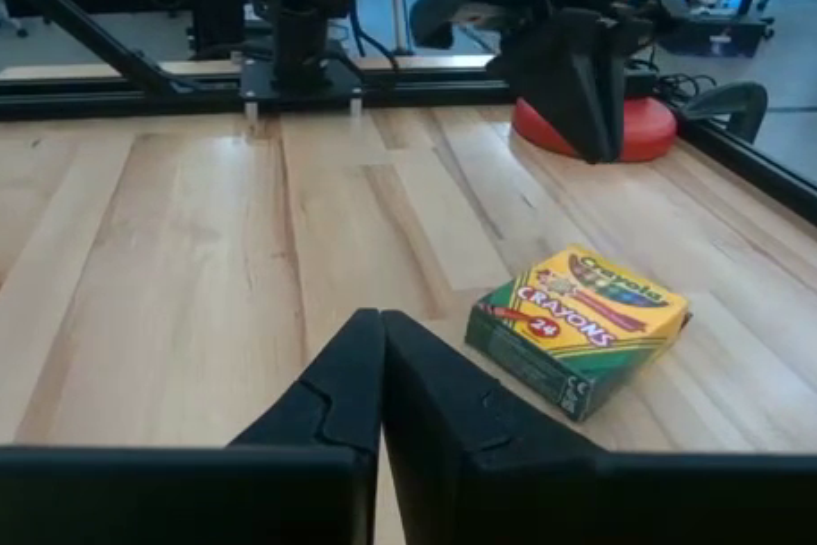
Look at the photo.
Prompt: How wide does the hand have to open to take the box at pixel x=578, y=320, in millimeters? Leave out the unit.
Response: 75

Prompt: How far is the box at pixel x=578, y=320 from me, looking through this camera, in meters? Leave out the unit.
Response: 0.296

